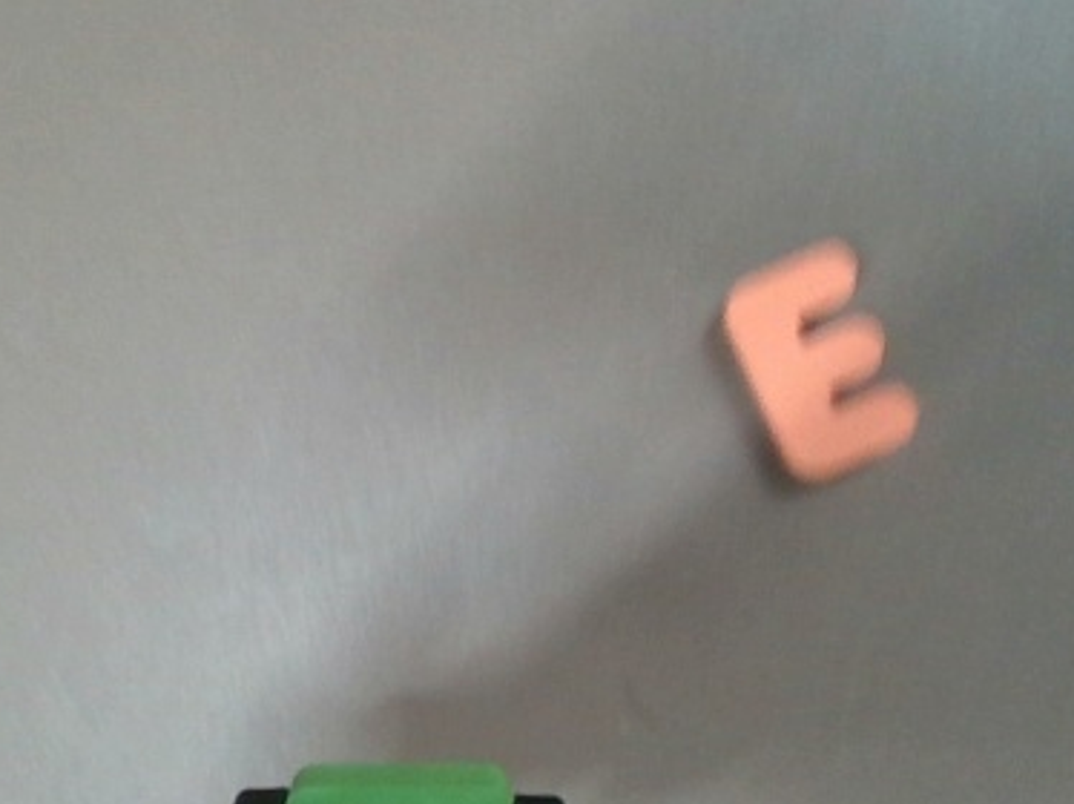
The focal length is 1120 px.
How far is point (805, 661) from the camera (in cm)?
18.0
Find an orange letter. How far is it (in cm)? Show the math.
Location: (834, 426)
Edges: (777, 263), (863, 464)
Size in the image = sqrt((863 - 777)^2 + (464 - 263)^2) = 219 px
True size ≈ 3.3 cm
Distance = focal length * true size / size in the image = 1120 * 3.3 / 219 = 16.9 cm
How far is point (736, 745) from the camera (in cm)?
18.2
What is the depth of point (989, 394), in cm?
17.4
